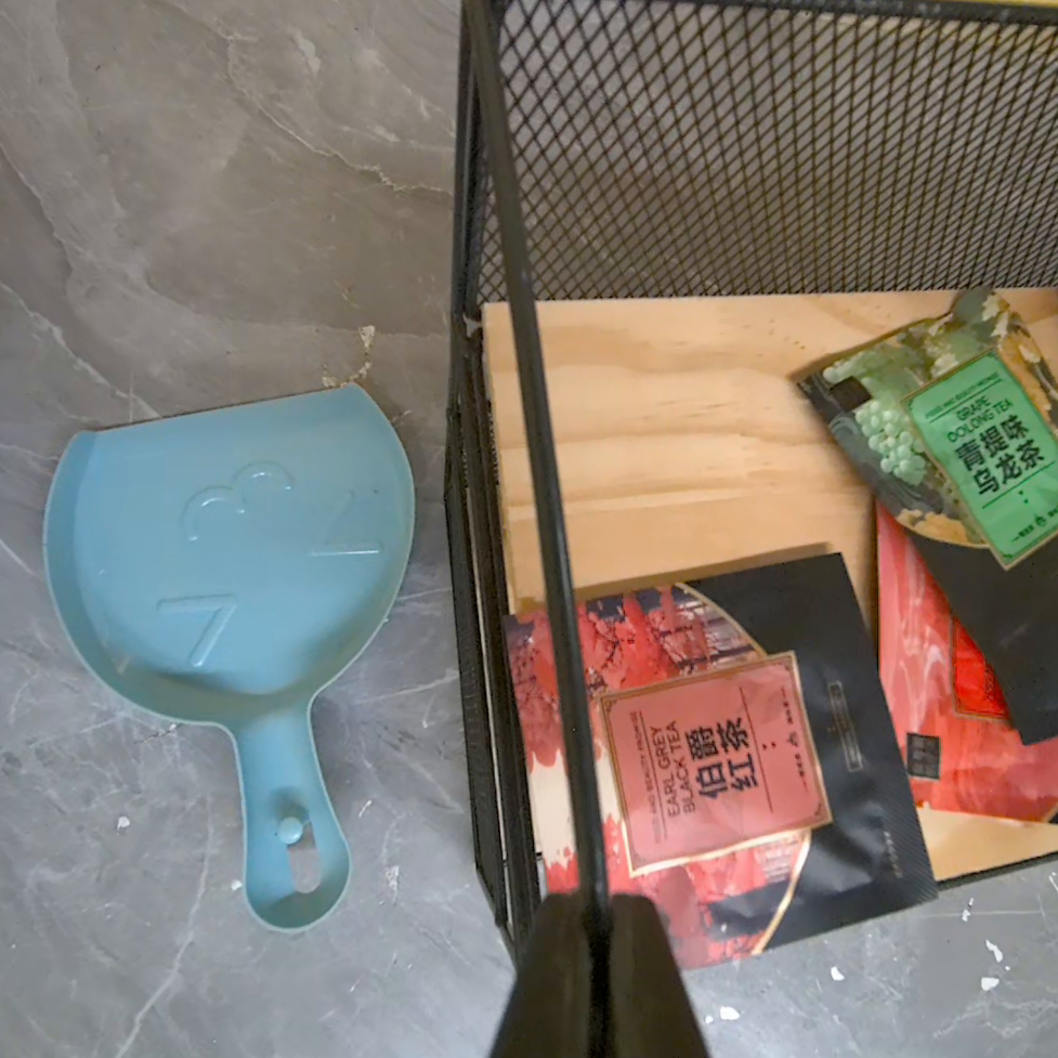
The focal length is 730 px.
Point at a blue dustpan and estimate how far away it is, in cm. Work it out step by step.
Position in the image: (229, 524)
Edges: (209, 411), (300, 927)
Size in the image = √((300 − 209)² + (927 − 411)²) = 524 px
Real size ≈ 20.6 cm
Depth = focal length × real size ÷ size in the image = 730 × 20.6 ÷ 524 = 28.7 cm
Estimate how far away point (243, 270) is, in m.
0.346
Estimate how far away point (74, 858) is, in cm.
28.2
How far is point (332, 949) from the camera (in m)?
0.291
